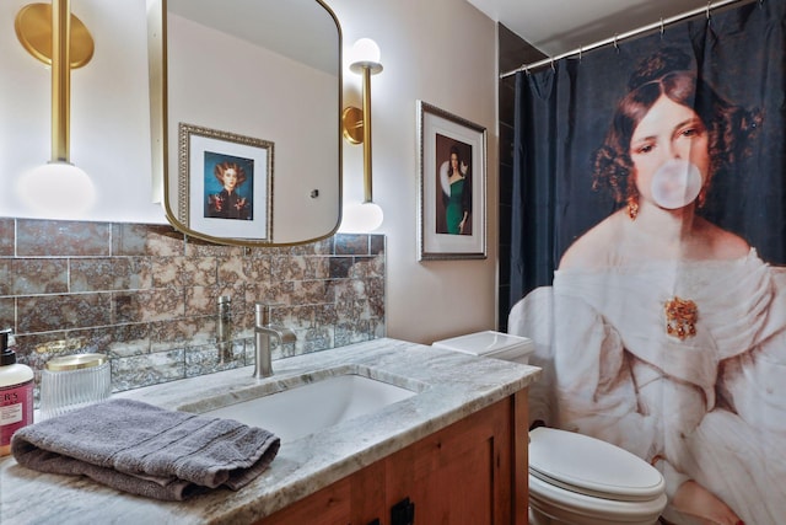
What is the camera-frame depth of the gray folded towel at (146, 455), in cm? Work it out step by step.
Edges: (25, 427), (261, 472)
Actual span parallel to the image plane: about 33.4 cm
Span in pixels = sqrt((261 - 25)^2 + (472 - 427)^2) = 240 px
Focal length: about 430 px
Distance from the camera = focal length * actual span / span in pixels = 430 * 33.4 / 240 = 59.8 cm
